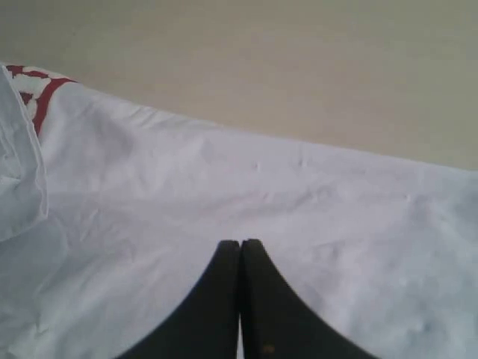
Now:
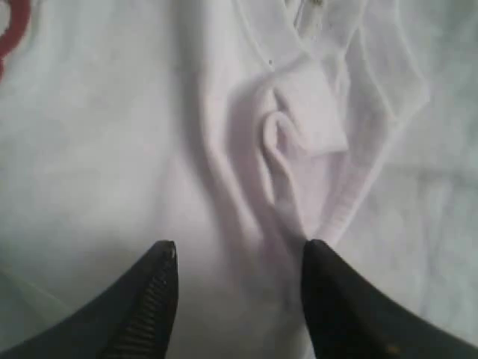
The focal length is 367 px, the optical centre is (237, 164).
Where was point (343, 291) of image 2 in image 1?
on the gripper
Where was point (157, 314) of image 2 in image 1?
on the gripper
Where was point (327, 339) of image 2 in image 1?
on the gripper
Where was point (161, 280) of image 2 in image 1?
on the gripper
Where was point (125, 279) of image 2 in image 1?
on the gripper
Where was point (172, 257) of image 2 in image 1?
on the gripper
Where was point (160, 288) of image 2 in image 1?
on the gripper
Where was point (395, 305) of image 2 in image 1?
on the gripper
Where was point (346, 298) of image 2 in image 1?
on the gripper
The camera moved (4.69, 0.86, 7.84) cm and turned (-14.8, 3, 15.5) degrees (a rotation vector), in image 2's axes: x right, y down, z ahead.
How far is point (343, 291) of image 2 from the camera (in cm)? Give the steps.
Same point in image 1: it moves with the camera, so can't triangulate
Depth by eye ≈ 8.5 cm
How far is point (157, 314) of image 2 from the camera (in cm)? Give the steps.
Same point in image 1: it moves with the camera, so can't triangulate
Depth by eye ≈ 9.4 cm
